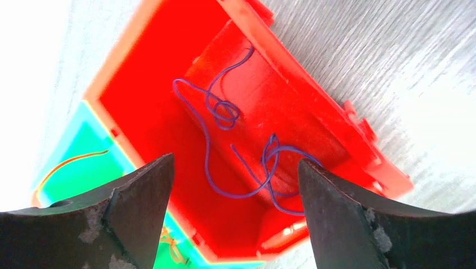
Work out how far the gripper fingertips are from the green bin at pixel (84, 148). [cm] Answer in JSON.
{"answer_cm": 12.0}
